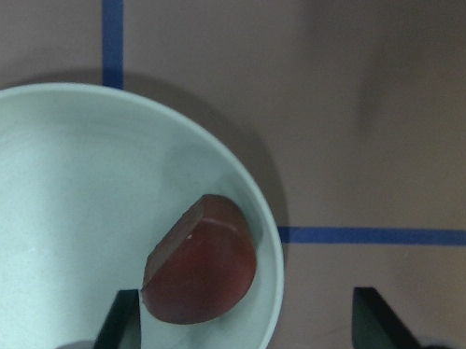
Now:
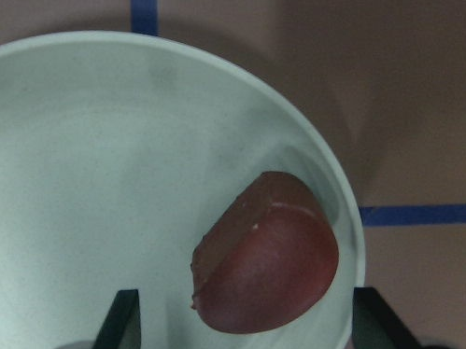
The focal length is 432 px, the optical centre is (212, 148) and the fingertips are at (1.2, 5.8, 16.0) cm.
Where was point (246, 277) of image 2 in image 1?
[182, 277]
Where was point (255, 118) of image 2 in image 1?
[196, 151]
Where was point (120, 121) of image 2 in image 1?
[90, 150]
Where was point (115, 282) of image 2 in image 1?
[82, 280]
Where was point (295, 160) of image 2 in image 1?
[230, 186]
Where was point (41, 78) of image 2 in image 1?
[28, 115]
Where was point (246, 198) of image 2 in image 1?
[187, 214]
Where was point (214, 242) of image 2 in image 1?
[162, 249]
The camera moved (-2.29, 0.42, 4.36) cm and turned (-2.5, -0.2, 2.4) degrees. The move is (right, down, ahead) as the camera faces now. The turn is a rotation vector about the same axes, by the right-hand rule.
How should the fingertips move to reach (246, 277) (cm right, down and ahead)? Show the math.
Match in image 1: (182, 277)
Lens distortion: small
Without the rotation = (182, 277) rotated by (2.5, 0.2, -2.4) degrees = (189, 258)
Shift in x = 189 - 246 = -57 px
Pixels from centre = 189 - 212 = -23 px
Depth = (focal length · move right - pixels from centre · move ahead) / shift = (432 · (-2.29) - (-23) · 4.36) / (-57) = (-989.28 - (-100.28)) / (-57) = -889 / (-57) = 15.6 cm
Right of the camera = (x - centre x) · depth / focal length = (246 - 212) · 15.6 / 432 = 1.2 cm
Down from the camera = (y - centre y) · depth / focal length = (277 - 148) · 15.6 / 432 = 4.7 cm
Offset = (right, down, depth) - fingertips = (1.2, 4.7, 15.6) - (1.2, 5.8, 16.0) = (0.0, -1.1, -0.4) cm
If I closed now, would that point be between the fingertips? maybe
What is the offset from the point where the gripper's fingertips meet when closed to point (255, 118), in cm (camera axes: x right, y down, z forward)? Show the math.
Match in image 1: (196, 151)
Lens distortion: small
Without the rotation = (196, 151) rotated by (2.5, 0.2, -2.4) degrees = (197, 133)
Shift in x = 197 - 255 = -58 px
Pixels from centre = 197 - 212 = -15 px
Depth = (focal length · move right - pixels from centre · move ahead) / shift = (432 · (-2.29) - (-15) · 4.36) / (-58) = (-989.28 - (-65.4)) / (-58) = -923.88 / (-58) = 15.9 cm
Right of the camera = (x - centre x) · depth / focal length = (255 - 212) · 15.9 / 432 = 1.6 cm
Down from the camera = (y - centre y) · depth / focal length = (118 - 148) · 15.9 / 432 = -1.1 cm
Offset = (right, down, depth) - fingertips = (1.6, -1.1, 15.9) - (1.2, 5.8, 16.0) = (0.4, -6.9, -0.1) cm
If I closed now, would that point be between the fingertips? no
